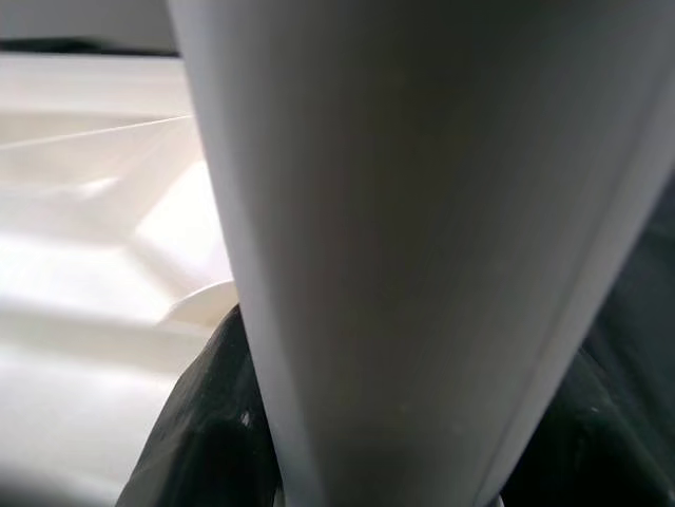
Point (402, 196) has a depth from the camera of 4.9 cm.
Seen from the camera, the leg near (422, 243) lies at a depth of 5.1 cm.
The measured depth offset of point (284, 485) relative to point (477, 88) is 2.2 cm.
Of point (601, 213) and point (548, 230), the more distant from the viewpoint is point (601, 213).
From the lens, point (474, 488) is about 6.1 cm away.
